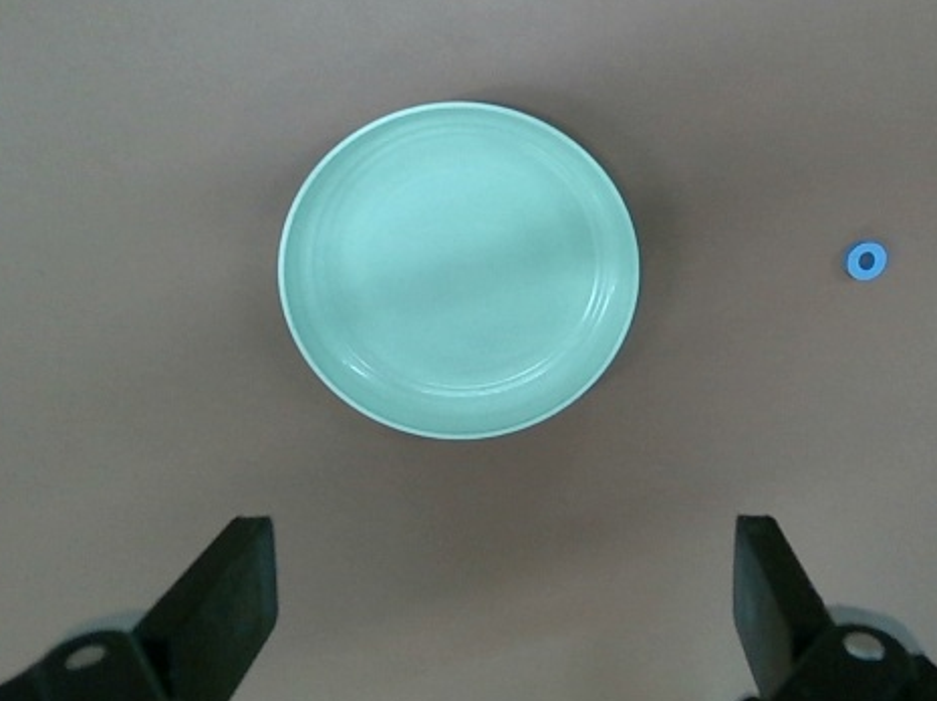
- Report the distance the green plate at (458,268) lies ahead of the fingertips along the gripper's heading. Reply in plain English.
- Ignoring sideways offset, the green plate at (458,268) is ahead of the fingertips along the gripper's axis by 0.289 meters.
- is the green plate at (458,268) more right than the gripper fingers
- no
